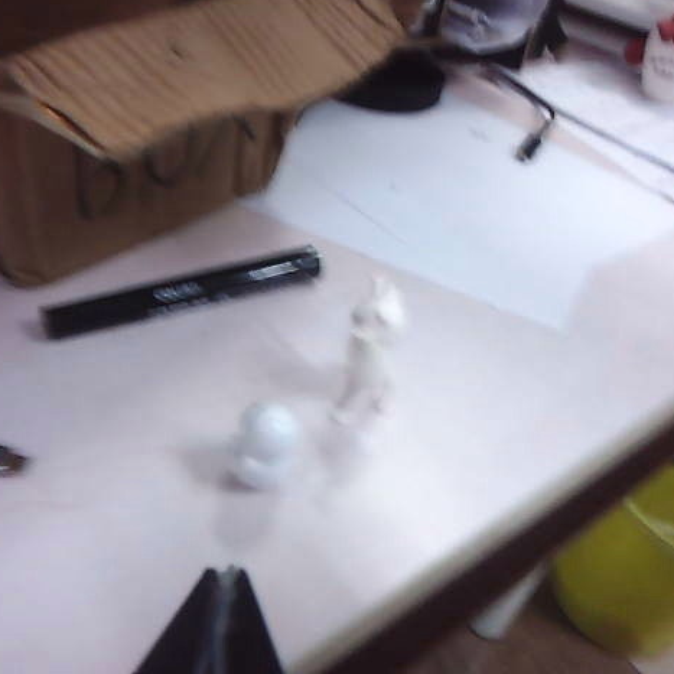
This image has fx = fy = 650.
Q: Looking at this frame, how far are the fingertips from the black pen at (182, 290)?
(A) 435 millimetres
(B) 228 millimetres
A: B
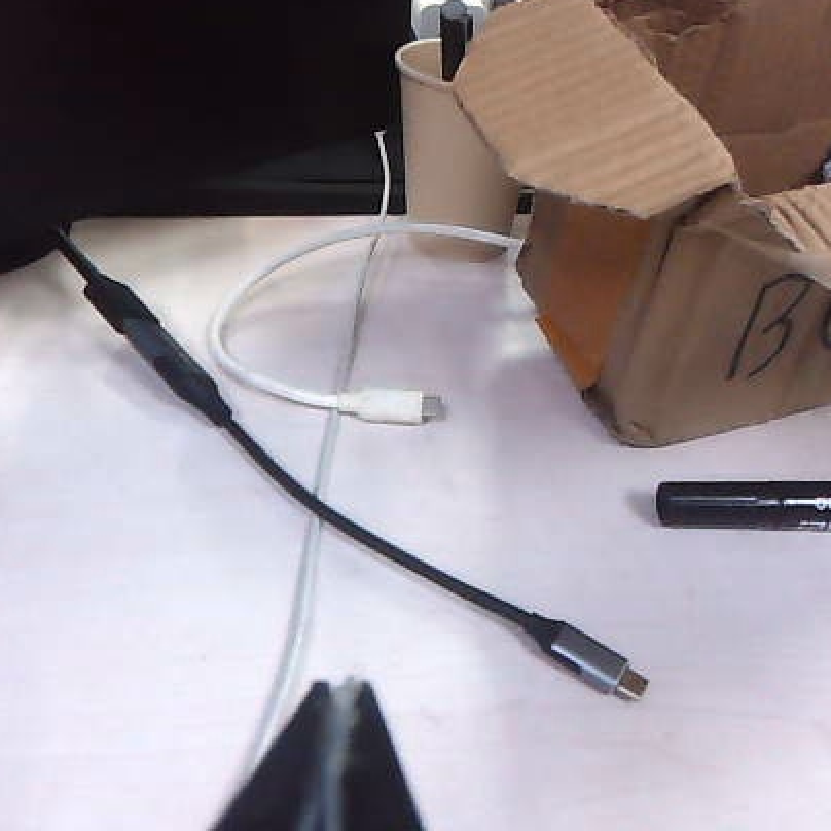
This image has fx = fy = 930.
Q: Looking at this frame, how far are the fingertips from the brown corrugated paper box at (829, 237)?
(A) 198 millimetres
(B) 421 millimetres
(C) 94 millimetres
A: A
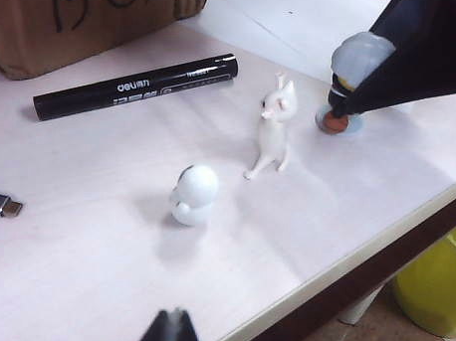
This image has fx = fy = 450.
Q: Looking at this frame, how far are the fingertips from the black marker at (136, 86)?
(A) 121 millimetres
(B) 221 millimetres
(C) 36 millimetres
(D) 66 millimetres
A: B
